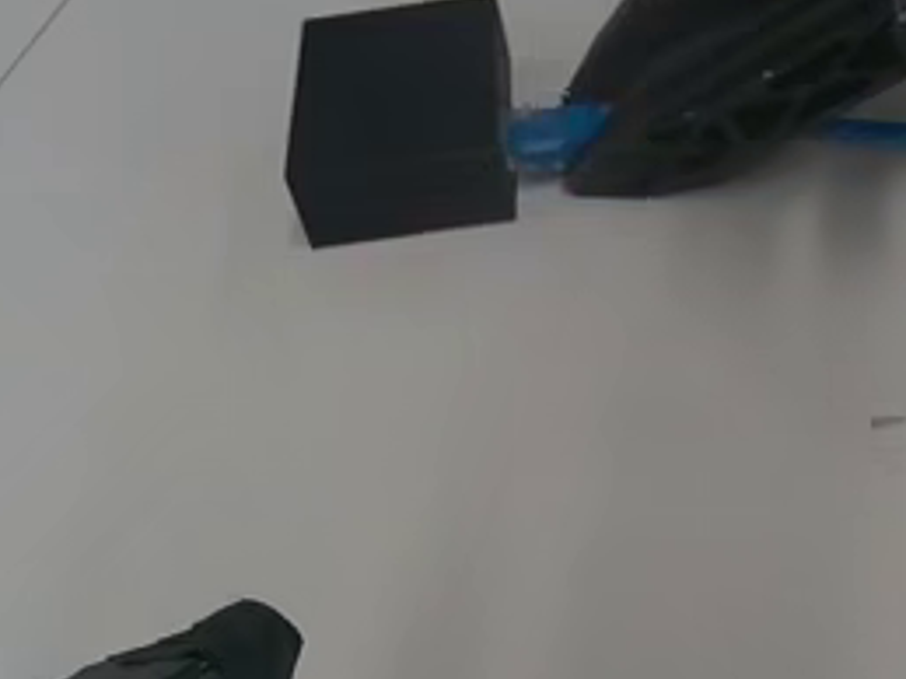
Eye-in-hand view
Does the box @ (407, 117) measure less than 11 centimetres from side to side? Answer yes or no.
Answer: Yes
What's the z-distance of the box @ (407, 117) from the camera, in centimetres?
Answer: About 28.0 centimetres from the camera.
